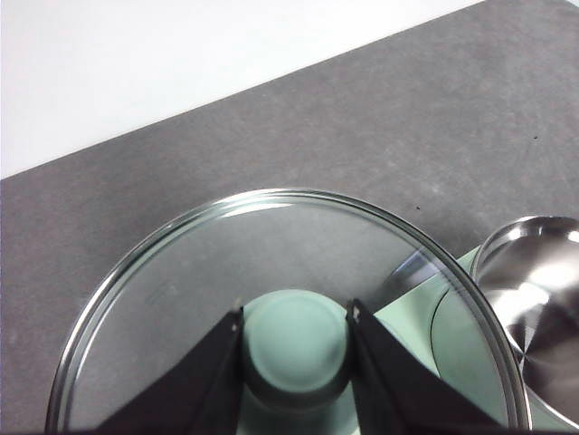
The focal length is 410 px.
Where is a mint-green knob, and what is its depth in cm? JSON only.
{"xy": [296, 367], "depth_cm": 10.0}
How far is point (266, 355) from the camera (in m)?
0.10
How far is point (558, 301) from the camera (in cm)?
35.2
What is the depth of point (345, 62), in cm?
64.0
